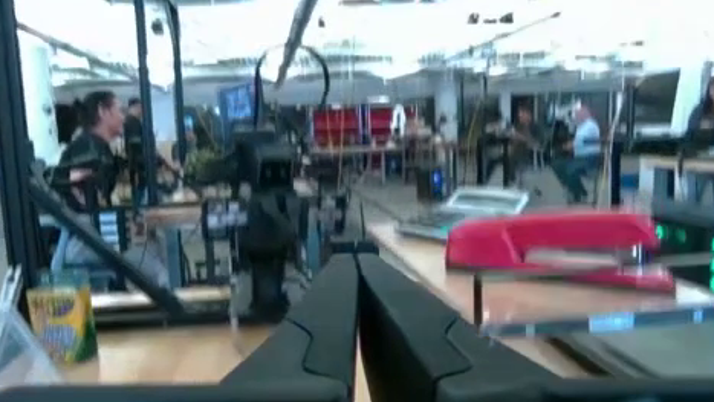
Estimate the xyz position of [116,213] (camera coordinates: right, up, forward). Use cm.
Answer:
(-105.8, -5.4, 210.8)

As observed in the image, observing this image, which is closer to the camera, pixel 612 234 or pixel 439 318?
pixel 439 318

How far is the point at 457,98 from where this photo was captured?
4.985 meters

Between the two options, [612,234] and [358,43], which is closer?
[612,234]

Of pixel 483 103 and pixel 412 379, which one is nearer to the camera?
pixel 412 379

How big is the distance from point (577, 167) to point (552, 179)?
24.3 cm

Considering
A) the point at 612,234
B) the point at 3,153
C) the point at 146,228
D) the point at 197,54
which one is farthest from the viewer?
the point at 197,54

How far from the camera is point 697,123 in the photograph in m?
3.991

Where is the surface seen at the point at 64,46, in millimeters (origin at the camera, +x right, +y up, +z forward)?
(-2628, 1391, 4236)

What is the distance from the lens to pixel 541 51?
16.599 ft

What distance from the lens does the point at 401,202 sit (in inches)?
181.40

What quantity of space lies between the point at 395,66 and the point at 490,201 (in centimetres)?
446.7

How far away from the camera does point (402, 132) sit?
489.1 centimetres

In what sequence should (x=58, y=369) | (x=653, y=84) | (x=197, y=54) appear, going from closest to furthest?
(x=58, y=369), (x=653, y=84), (x=197, y=54)

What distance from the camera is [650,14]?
4.894 meters

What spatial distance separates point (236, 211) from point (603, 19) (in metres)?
5.418

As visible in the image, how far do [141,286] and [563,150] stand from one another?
15.902 feet

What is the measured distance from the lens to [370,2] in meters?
4.929

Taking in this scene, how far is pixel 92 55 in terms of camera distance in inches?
170.61

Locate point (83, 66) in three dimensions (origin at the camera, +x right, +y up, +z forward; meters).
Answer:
(-2.517, 1.239, 4.351)

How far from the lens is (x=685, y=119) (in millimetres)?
4096

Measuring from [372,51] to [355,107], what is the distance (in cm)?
65.8

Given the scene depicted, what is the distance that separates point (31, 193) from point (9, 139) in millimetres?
82
